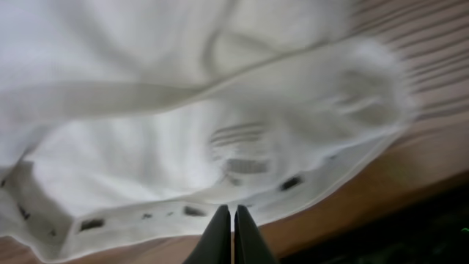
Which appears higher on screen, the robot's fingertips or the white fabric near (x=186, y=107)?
In the picture, the white fabric near (x=186, y=107) appears higher than the robot's fingertips.
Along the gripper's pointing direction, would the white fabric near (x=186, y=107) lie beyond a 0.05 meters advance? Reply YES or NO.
NO
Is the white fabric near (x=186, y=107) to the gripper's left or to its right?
For the white fabric near (x=186, y=107), it's left.
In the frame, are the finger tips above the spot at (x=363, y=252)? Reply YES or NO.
YES.
